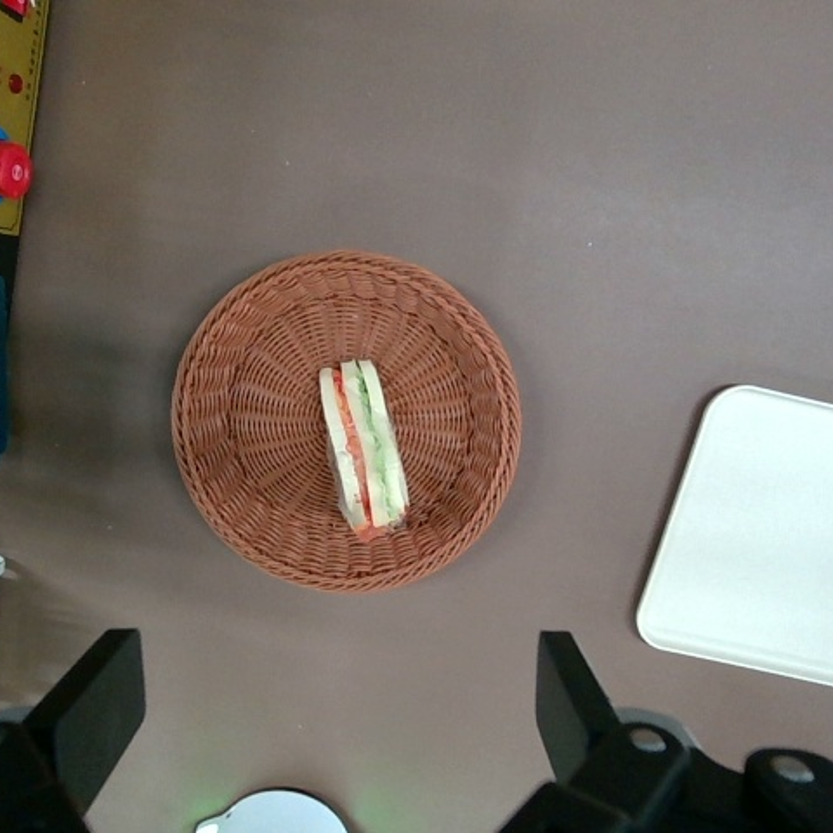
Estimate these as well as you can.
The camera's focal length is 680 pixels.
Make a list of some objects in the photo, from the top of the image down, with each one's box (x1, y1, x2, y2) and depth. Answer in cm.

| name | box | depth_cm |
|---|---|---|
| brown wicker basket | [172, 252, 521, 592] | 61.3 |
| wrapped sandwich | [319, 359, 408, 541] | 52.8 |

